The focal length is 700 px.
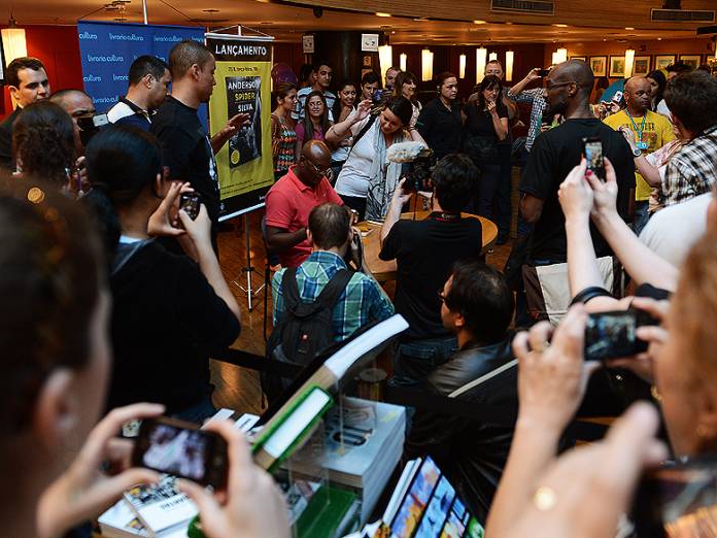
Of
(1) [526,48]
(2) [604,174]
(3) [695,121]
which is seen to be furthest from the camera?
(1) [526,48]

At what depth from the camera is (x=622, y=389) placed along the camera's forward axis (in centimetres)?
217

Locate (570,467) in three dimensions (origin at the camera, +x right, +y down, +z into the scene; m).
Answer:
(0.22, 0.20, 0.72)

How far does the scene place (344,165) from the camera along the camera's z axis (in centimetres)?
564

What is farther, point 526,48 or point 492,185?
point 526,48

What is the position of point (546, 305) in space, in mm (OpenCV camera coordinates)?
(841, 164, 3138)

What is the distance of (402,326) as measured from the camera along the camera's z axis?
1.53 metres

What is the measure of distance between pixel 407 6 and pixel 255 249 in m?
4.37

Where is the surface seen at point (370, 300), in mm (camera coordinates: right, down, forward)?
(49, 132, 2921)

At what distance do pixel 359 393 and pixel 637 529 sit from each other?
924 millimetres

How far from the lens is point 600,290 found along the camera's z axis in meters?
1.57

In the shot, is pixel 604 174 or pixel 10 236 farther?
pixel 604 174

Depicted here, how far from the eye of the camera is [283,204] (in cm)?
420

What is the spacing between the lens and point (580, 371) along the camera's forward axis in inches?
40.3

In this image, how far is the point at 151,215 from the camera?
211 centimetres

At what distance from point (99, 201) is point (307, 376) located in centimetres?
87

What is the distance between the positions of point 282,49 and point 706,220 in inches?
675

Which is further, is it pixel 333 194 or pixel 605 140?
pixel 333 194

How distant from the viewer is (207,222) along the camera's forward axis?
2.21m

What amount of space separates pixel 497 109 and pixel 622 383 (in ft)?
18.7

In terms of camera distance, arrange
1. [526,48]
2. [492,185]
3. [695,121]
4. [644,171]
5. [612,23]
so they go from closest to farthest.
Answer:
1. [695,121]
2. [644,171]
3. [492,185]
4. [612,23]
5. [526,48]

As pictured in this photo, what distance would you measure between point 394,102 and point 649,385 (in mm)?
4165

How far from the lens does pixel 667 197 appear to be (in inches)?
125
